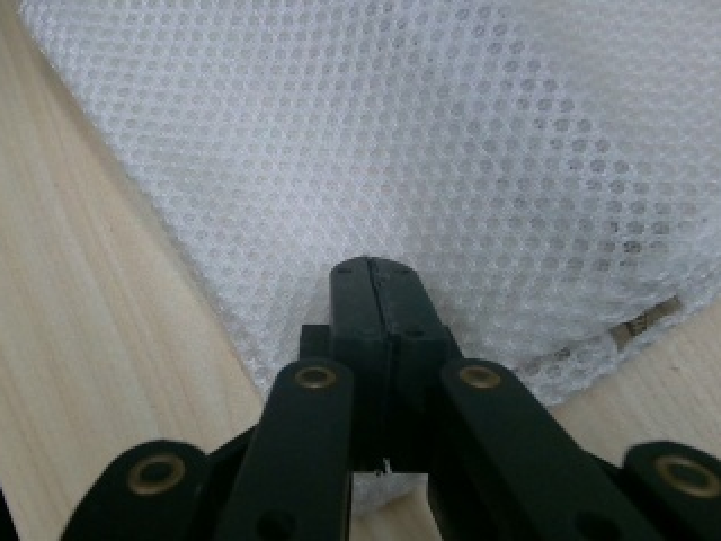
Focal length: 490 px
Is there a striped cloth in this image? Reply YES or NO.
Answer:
NO
distance point x=539, y=364 and point x=672, y=318
I need it in cm. Number only.
Answer:
3.4
What's the distance from my viewpoint to the flat cloth at x=413, y=145? I need it in cm. Number only. Write "missing" for anything that's not in the picture.
Answer:
10.3
